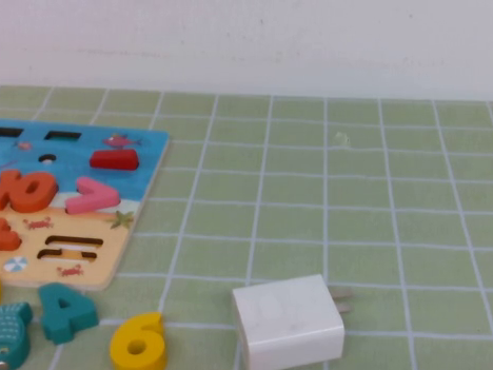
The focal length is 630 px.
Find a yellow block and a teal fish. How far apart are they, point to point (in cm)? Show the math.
Yellow block: at (137, 345), depth ≈ 32.6 cm
Teal fish: at (3, 337), depth ≈ 31.6 cm
Gap in the image plane ≈ 6.3 cm
Depth gap = 32.6 - 31.6 = 1.0 cm
Total distance = √(gap in the image plane² + depth gap²) = √(6.3² + 1.0²) = 6.4 cm
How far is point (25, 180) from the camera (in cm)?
40.6
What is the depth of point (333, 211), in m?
0.424
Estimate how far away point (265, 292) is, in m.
0.327
